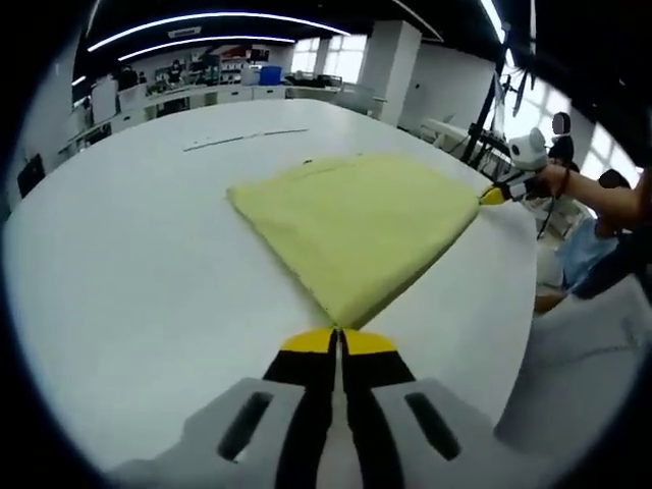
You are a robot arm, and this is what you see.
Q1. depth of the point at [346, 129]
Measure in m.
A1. 0.549 metres

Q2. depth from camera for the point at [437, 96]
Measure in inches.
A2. 144.8 inches

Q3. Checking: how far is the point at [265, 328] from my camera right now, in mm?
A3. 127 millimetres

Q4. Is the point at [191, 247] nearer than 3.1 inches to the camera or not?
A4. No

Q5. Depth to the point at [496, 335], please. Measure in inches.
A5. 5.7 inches

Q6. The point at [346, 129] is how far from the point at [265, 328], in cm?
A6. 56.3 centimetres

